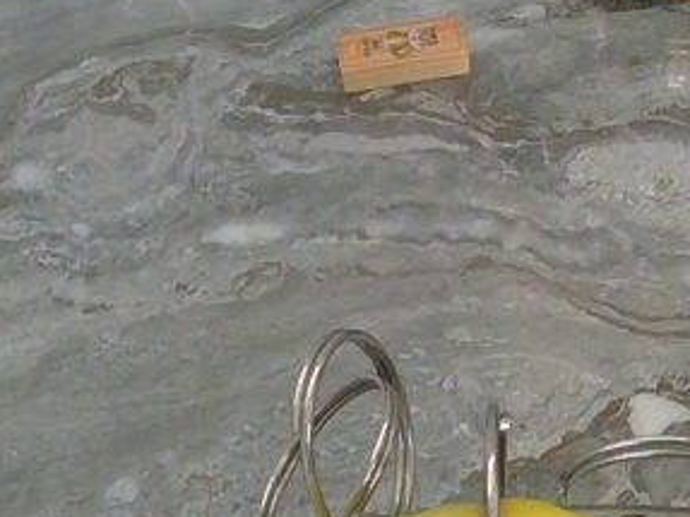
[request] Estimate the physical length of the small wooden block near (414, 51) from the picture. Answer in a sentence.
[reply] The longest measurement of the small wooden block near (414, 51) is around 6.0 cm.
[request] Please report the distance between the lens and the small wooden block near (414, 51). Answer in a sentence.
[reply] Along the camera's viewing axis, the small wooden block near (414, 51) is 43.9 cm out.
